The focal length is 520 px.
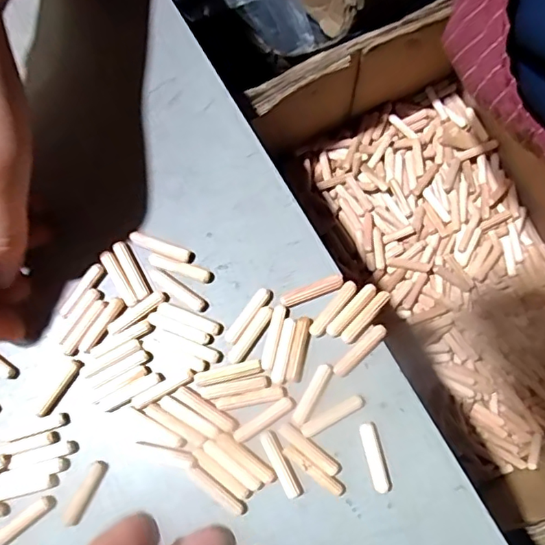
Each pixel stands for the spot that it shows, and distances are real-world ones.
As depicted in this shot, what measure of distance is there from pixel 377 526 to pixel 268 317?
0.101 meters

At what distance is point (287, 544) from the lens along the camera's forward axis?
21.0cm

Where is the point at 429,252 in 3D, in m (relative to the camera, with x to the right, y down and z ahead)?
(0.107, -0.013, 0.357)

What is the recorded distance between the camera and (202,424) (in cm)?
22.0

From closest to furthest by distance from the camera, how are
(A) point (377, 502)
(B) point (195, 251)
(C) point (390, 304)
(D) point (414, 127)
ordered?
(A) point (377, 502)
(B) point (195, 251)
(C) point (390, 304)
(D) point (414, 127)

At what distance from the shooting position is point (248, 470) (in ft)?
0.707

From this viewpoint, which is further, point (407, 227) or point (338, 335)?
point (407, 227)

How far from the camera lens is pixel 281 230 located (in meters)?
0.245

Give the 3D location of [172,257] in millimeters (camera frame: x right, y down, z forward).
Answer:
(-46, -7, 238)

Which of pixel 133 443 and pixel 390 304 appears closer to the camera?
pixel 133 443

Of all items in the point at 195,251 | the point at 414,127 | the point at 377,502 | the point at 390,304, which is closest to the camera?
the point at 377,502

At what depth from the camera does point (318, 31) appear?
2.423ft

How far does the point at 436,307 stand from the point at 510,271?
6.7 cm

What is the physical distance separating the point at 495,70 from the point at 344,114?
6.22 inches

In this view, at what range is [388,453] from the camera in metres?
0.219

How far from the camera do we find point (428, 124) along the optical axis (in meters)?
0.403

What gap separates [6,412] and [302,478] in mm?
136

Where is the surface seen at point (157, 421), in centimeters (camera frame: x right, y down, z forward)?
(-5.1, 6.5, 22.1)

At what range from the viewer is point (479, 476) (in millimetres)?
351

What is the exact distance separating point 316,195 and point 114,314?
193 mm

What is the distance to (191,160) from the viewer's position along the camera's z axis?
0.255 metres

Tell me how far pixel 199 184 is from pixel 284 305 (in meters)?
0.072

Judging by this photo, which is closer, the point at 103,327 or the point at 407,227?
the point at 103,327
